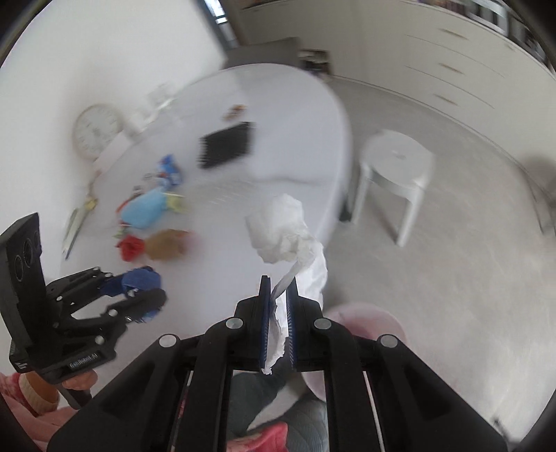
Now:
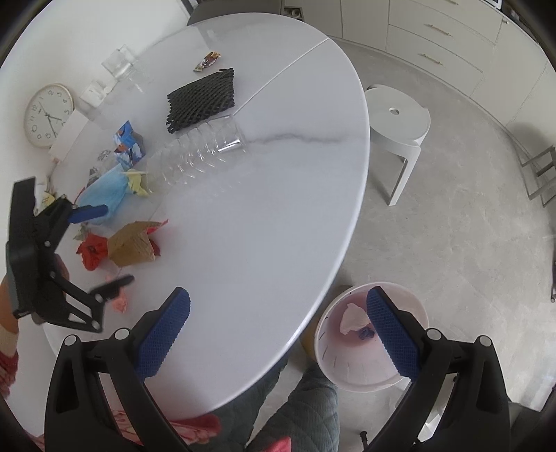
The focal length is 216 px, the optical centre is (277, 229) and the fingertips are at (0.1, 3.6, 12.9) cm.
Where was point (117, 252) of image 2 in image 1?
[153, 248]
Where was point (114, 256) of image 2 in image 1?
[150, 251]
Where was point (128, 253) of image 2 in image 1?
[161, 250]
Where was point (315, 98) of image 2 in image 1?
[308, 150]
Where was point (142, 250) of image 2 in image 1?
[172, 248]
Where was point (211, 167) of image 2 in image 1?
[229, 198]
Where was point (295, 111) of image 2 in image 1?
[292, 160]
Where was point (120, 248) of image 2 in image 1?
[155, 245]
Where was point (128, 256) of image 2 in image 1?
[161, 252]
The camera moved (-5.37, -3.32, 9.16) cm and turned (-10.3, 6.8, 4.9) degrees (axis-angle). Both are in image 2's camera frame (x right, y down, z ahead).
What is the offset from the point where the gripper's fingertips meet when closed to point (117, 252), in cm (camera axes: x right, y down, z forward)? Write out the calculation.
Same point in image 1: (153, 248)
Lens distortion: large, but it has little effect on this depth
With the camera's turn undone = (153, 248) rotated by (10.3, -6.8, -4.9) degrees = (117, 222)
Parallax in y = 222 − 252 = -30 px
Pixels from centre = 222 − 229 = -7 px
Depth = (focal length × move down − pixels from centre × move ahead) ÷ parallax = (216 × (-3.32) − (-7) × 9.16) ÷ (-30) = (-717.12 − (-64.12)) ÷ (-30) = -653 ÷ (-30) = 21.8 cm
Right of the camera ≈ -20.4 cm
Down from the camera ≈ 3.0 cm
Offset = (right, down, depth) − fingertips = (-20.4, 3.0, 21.8) − (0.1, 3.6, 12.9) = (-20.5, -0.6, 8.9) cm
Would closing now pinch that exact spot? no
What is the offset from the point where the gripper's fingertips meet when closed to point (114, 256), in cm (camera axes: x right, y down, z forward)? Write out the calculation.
Same point in image 1: (150, 251)
Lens distortion: large, but it has little effect on this depth
With the camera's turn undone = (150, 251) rotated by (10.3, -6.8, -4.9) degrees = (115, 225)
Parallax in y = 225 − 256 = -31 px
Pixels from centre = 225 − 229 = -4 px
Depth = (focal length × move down − pixels from centre × move ahead) ÷ parallax = (216 × (-3.32) − (-4) × 9.16) ÷ (-31) = (-717.12 − (-36.64)) ÷ (-31) = -680.48 ÷ (-31) = 22.0 cm
Right of the camera ≈ -21.2 cm
Down from the camera ≈ 3.5 cm
Offset = (right, down, depth) − fingertips = (-21.2, 3.5, 22.0) − (0.1, 3.6, 12.9) = (-21.3, -0.1, 9.1) cm
Would closing now pinch that exact spot? no
